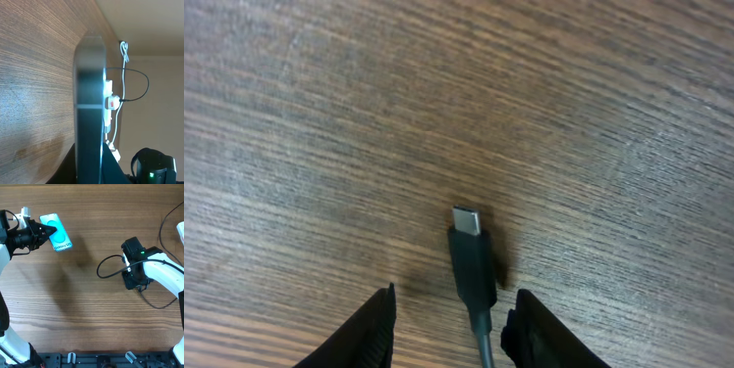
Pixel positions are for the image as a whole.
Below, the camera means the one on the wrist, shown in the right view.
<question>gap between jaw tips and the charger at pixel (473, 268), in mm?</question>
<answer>12 millimeters</answer>
